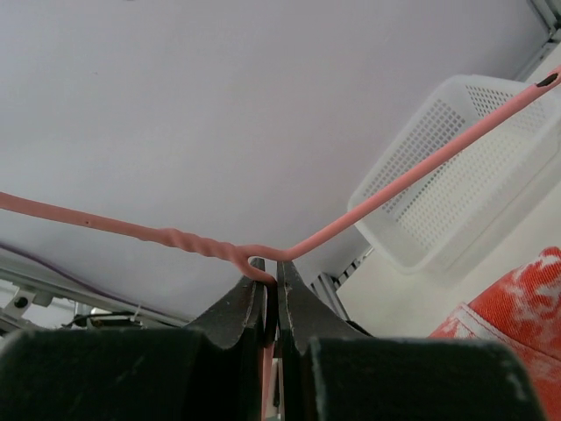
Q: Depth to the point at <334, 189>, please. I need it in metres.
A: In camera coordinates, the point at <334, 189> has a depth of 0.775 m.
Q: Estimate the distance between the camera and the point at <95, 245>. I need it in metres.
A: Along the camera's viewing axis, the point at <95, 245> is 0.710 m out.
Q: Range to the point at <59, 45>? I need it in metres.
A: The camera's distance to the point at <59, 45> comes out to 0.524 m.
